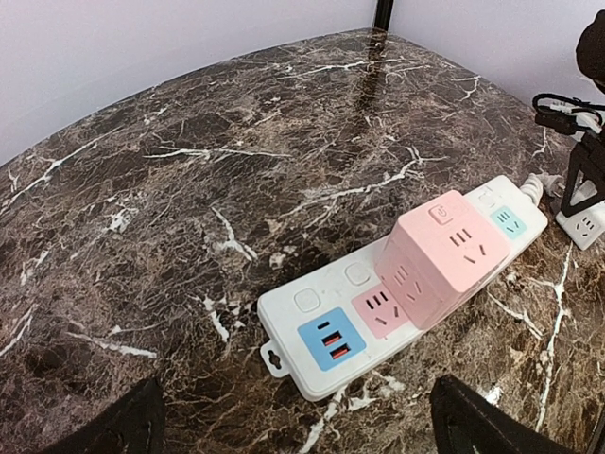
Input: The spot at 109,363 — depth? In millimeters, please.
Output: 202 millimeters, roughly.
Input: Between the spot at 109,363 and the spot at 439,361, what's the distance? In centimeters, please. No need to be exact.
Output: 25 centimeters or so.
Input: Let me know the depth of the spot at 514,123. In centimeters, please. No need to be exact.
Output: Looks like 45 centimeters.
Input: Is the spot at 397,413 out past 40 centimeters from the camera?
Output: No
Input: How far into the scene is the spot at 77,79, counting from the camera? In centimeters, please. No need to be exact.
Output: I'd say 38 centimeters.
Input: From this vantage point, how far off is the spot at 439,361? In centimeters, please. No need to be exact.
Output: Roughly 22 centimeters from the viewpoint.
